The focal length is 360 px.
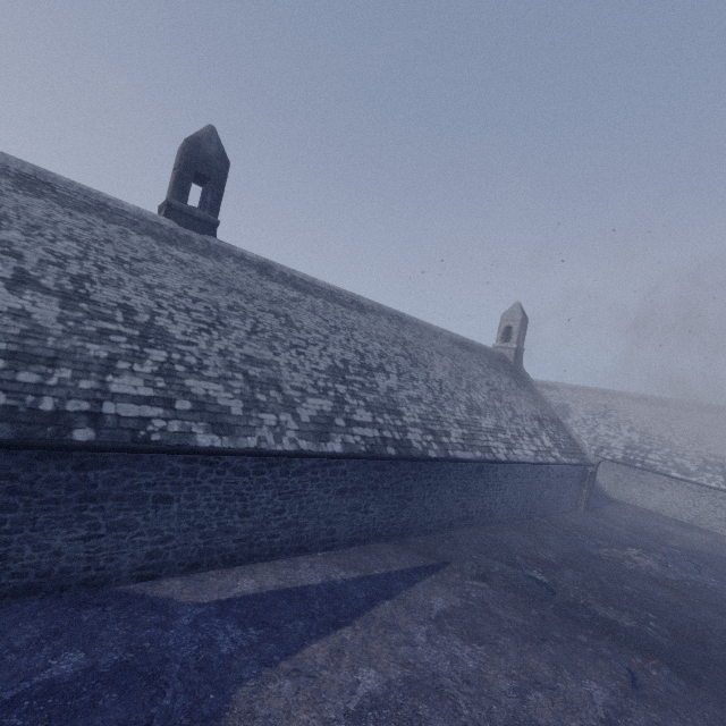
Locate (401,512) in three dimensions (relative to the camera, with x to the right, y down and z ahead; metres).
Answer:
(1.28, 5.03, 12.23)

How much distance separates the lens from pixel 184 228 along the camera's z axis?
13.1 metres

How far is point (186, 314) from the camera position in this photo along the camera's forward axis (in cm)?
1037

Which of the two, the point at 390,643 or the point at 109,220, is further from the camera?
the point at 109,220

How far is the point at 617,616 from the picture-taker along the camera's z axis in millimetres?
10281

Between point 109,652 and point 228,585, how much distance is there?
2501 millimetres

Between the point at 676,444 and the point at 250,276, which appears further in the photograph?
the point at 676,444

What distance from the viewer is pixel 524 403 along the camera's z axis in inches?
881

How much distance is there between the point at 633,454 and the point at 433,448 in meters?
25.0

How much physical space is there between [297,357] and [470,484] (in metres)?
8.64

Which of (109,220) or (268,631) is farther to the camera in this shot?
(109,220)

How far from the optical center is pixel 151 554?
7.57m

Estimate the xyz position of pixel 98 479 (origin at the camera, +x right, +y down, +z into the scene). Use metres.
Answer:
(-5.01, 2.20, 6.86)

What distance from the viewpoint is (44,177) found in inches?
417

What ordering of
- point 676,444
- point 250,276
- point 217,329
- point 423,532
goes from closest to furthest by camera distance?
point 217,329
point 423,532
point 250,276
point 676,444

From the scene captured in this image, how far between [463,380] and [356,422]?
9.25 meters

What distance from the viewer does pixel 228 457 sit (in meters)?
8.39

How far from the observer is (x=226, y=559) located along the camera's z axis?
859 cm

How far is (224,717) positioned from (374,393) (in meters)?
9.34

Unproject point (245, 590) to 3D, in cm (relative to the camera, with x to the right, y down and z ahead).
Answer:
(-257, 499, 796)

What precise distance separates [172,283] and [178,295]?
57 cm

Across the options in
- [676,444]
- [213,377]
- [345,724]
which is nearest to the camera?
[345,724]

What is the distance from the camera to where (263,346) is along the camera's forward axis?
37.6ft
